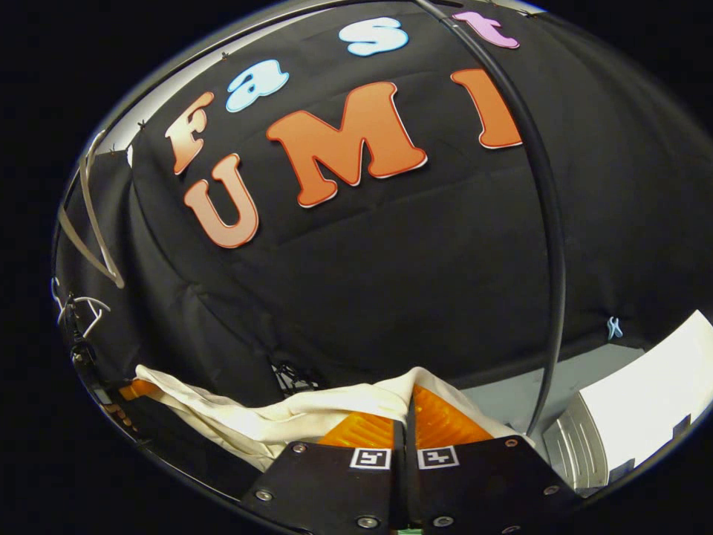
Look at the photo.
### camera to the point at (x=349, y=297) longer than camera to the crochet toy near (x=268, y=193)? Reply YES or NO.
I don't see any crochet toy in this image.

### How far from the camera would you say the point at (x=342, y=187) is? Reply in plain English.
The point at (x=342, y=187) lies at roughly 65.5 cm from the camera.

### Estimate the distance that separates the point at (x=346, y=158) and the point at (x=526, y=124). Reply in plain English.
The Euclidean distance from the point at (x=346, y=158) to the point at (x=526, y=124) measures 54.7 cm.

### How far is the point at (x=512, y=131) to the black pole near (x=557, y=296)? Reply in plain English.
Between the point at (x=512, y=131) and the black pole near (x=557, y=296), the distance is 61.8 cm.

